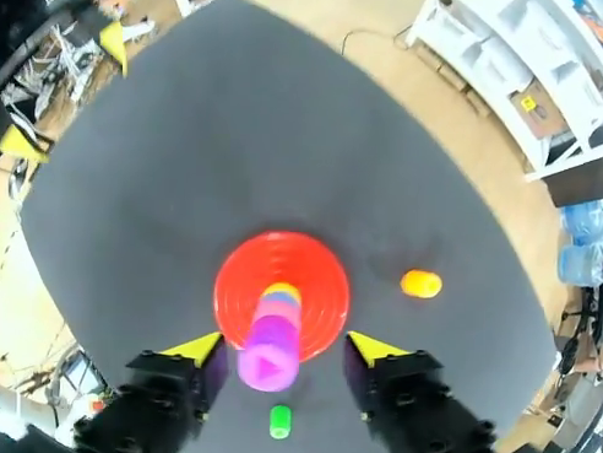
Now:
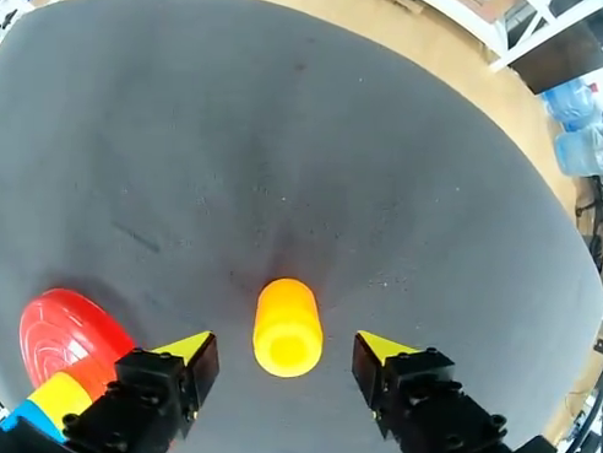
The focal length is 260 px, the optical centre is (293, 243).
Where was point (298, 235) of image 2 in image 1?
[432, 251]
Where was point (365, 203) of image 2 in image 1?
[455, 248]
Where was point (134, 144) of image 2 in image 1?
[380, 184]
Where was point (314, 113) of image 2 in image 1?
[448, 207]
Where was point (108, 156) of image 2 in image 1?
[364, 182]
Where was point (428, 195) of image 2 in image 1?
[474, 253]
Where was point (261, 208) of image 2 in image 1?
[424, 236]
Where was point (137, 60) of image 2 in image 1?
[384, 138]
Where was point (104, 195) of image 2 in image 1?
[358, 200]
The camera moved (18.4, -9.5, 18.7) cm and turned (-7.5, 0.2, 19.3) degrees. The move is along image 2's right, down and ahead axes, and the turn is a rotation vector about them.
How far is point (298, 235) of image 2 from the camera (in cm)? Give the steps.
In image 1: (432, 251)
Lens distortion: too large to triangulate
Depth by eye ≈ 14.8 cm
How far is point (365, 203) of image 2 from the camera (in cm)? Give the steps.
In image 1: (455, 248)
Lens distortion: too large to triangulate
Depth by eye ≈ 14.8 cm
